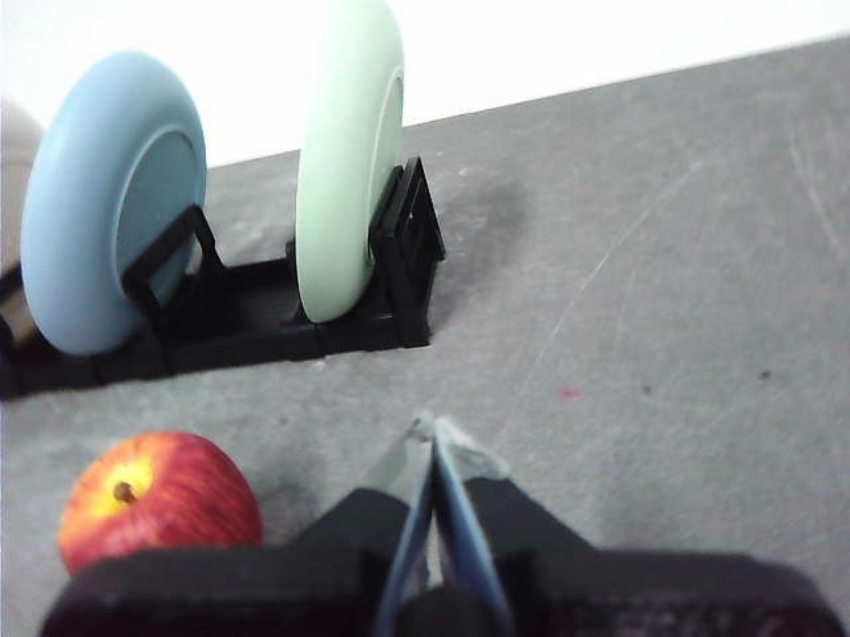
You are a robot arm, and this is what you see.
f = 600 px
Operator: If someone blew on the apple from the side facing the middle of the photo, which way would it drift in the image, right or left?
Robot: Left.
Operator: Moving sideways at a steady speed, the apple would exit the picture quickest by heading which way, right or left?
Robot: Left.
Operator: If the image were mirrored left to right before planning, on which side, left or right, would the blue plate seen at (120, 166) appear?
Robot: Right.
